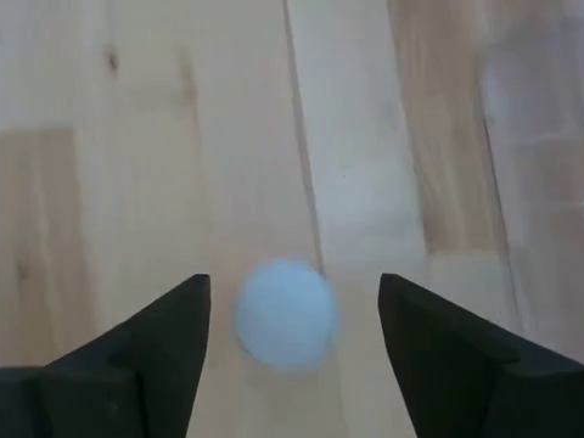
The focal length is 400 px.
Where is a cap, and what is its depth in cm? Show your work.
Location: (285, 312)
Edges: (263, 362), (309, 265)
Size in the image = sqrt((309 - 263)^2 + (362 - 265)^2) = 107 px
Actual size: about 2.7 cm
Depth = focal length * actual size / size in the image = 400 * 2.7 / 107 = 10.1 cm
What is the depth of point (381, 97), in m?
0.170
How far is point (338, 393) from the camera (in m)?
0.158
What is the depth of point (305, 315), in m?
0.101
